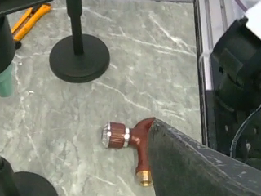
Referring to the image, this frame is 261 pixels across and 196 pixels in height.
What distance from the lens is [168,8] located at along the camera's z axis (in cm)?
73.7

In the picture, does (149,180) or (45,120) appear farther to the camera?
(45,120)

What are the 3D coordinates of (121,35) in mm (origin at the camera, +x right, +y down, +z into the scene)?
(-20, -120, 684)

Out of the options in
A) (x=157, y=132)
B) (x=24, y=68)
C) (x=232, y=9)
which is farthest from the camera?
(x=232, y=9)

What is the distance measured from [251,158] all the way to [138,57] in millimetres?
247

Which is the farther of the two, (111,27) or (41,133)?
(111,27)

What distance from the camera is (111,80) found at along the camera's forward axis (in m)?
0.61

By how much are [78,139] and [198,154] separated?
0.45m

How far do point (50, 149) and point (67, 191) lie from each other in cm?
7.1

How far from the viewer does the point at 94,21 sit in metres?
0.70

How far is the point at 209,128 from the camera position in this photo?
22.19 inches

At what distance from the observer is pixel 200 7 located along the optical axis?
739 millimetres

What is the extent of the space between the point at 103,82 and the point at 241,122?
22.1 centimetres

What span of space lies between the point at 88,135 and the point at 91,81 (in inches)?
4.31

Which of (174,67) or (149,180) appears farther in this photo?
(174,67)

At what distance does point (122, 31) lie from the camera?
69.0 centimetres

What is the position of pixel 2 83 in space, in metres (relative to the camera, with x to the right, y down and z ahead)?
(-0.107, -0.012, 0.284)

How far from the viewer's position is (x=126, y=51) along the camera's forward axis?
658mm

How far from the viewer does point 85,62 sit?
0.62m

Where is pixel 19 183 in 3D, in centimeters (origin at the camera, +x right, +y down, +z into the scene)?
(-15.4, 11.9, 47.6)

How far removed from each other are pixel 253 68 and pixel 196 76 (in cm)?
15.8

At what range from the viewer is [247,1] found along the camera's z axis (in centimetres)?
75.2

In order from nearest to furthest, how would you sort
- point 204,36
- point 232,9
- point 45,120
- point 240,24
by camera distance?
point 240,24 → point 45,120 → point 204,36 → point 232,9
